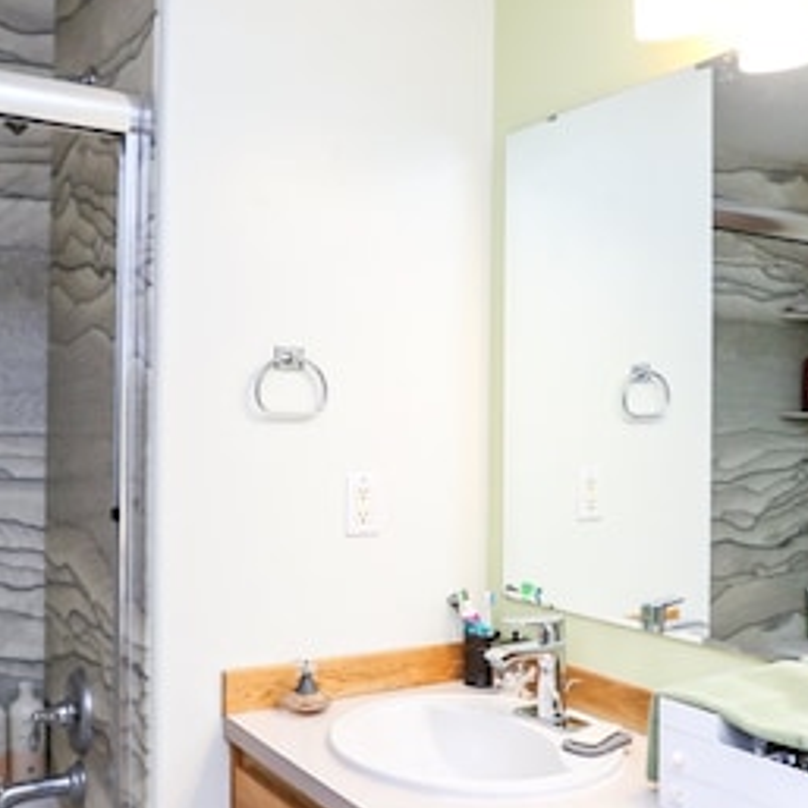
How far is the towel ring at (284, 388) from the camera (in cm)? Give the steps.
Edges: (250, 386), (329, 386)
True size ≈ 14.7 cm
Size in pixels = 329 - 250 = 79 px
Focal length ≈ 970 px
Depth = focal length * true size / size in pixels = 970 * 14.7 / 79 = 180.5 cm
